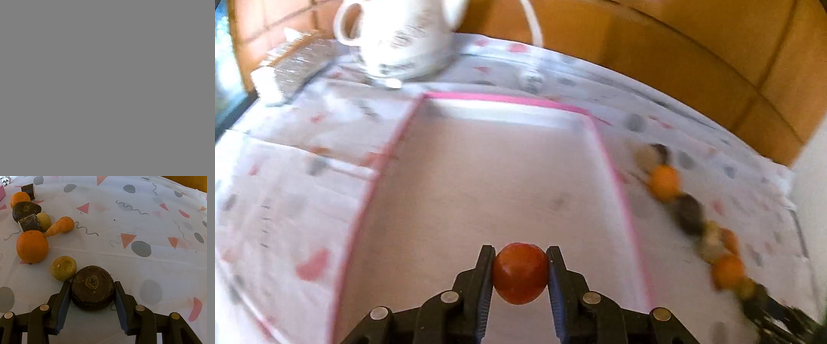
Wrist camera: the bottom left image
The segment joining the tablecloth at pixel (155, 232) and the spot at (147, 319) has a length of 158 millimetres.
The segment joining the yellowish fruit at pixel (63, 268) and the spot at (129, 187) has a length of 246 millimetres.
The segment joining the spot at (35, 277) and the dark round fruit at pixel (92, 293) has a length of 68 millimetres.
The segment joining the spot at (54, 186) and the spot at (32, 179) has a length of 82 millimetres.
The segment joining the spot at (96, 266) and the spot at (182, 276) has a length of 124 millimetres.
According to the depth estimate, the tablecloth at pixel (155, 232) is 189 millimetres from the camera.
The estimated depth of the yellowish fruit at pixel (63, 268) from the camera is 114 millimetres.
